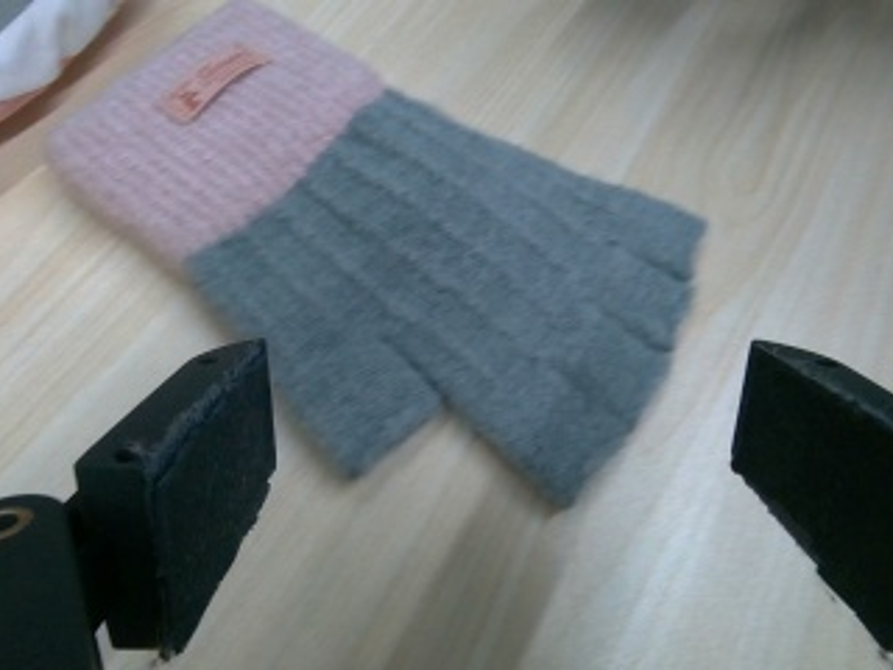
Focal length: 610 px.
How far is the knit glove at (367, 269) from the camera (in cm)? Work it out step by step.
Physical size: about 17.1 cm
Edge pixels: (66, 123), (643, 404)
Size in pixels = sqrt((643 - 66)^2 + (404 - 123)^2) = 642 px
Distance = focal length * physical size / size in pixels = 610 * 17.1 / 642 = 16.2 cm
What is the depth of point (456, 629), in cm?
12.6
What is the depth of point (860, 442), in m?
0.067
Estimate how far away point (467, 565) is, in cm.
13.2
